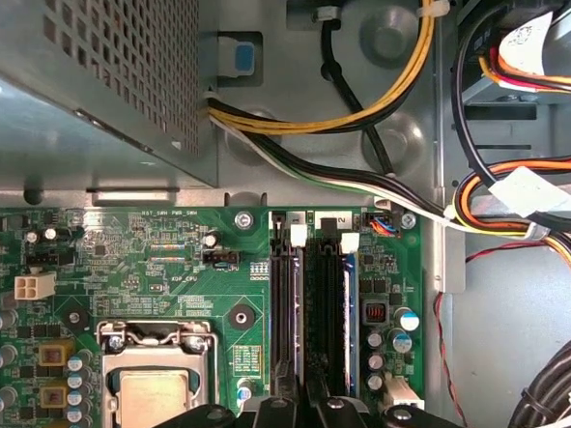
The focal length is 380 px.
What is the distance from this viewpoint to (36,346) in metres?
0.167

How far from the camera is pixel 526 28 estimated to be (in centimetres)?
11.5

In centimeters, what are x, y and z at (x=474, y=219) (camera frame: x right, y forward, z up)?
(7.4, 15.1, -0.2)

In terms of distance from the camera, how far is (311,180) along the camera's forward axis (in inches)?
6.66

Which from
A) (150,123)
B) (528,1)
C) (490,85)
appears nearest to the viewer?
(150,123)

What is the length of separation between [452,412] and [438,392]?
1.2 cm

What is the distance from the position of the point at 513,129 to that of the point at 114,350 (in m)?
0.205

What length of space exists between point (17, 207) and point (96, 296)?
0.056 m

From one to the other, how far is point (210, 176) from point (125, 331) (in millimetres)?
77

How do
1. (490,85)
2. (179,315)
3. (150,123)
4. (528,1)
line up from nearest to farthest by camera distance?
(150,123) → (528,1) → (490,85) → (179,315)

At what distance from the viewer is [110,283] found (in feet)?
0.551

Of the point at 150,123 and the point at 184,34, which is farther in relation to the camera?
the point at 184,34

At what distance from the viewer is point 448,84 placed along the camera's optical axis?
0.177 m

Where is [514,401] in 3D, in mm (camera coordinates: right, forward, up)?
(112, 186, -91)

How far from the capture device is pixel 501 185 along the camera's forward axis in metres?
0.107

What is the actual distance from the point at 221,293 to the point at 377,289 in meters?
0.068

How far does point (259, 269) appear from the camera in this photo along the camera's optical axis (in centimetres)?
16.9

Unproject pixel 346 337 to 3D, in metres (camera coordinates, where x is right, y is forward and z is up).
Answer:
(0.024, 0.149, -0.048)

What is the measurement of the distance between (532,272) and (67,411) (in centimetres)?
22.5

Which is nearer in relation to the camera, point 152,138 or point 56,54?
point 56,54

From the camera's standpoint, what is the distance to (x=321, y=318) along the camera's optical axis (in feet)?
0.504

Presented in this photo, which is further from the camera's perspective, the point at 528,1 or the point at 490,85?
the point at 490,85

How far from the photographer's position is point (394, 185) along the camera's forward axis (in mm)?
166
